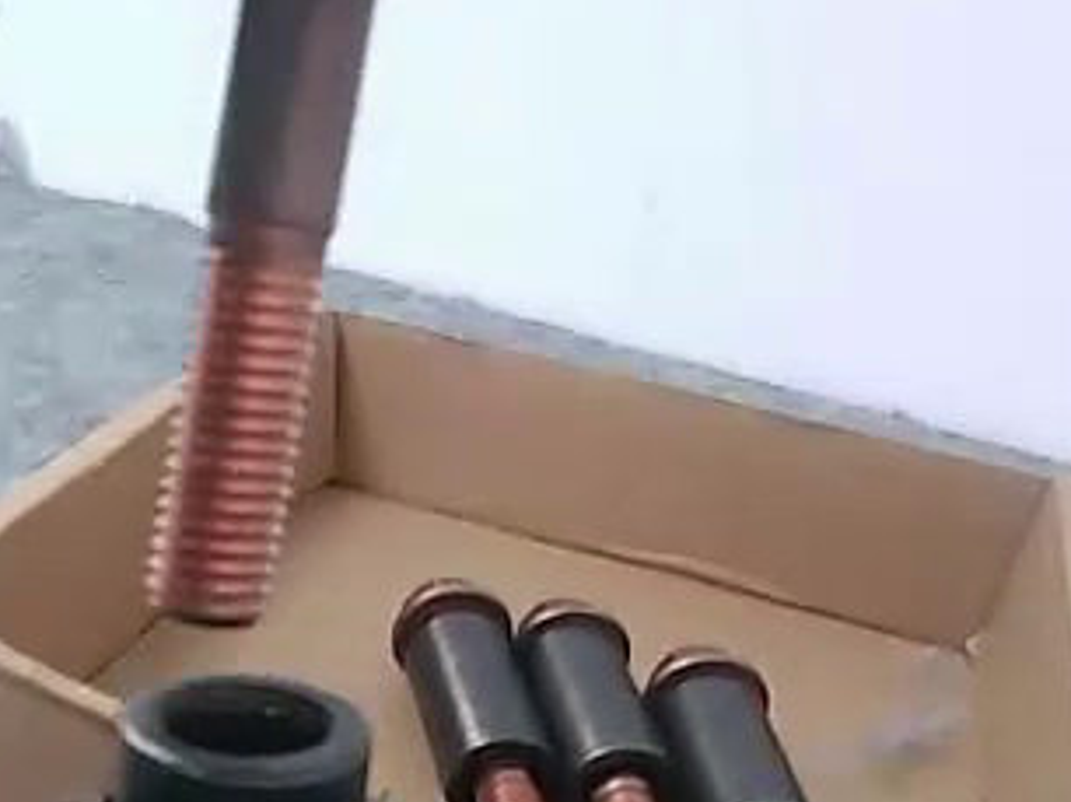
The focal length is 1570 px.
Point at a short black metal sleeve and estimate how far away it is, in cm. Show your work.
Pixel: (453, 628)
Endpoints: (420, 716), (522, 679)
Size in the image = sqrt((522 - 420)^2 + (716 - 679)^2) = 109 px
Physical size ≈ 1.7 cm
Distance from the camera = focal length * physical size / size in the image = 1570 * 1.7 / 109 = 24.5 cm
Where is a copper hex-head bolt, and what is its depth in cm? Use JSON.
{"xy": [306, 12], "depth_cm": 9.9}
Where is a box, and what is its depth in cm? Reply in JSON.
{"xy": [911, 593], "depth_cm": 30.9}
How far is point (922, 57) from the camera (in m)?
0.402
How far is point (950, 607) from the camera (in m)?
0.307
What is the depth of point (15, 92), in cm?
53.0
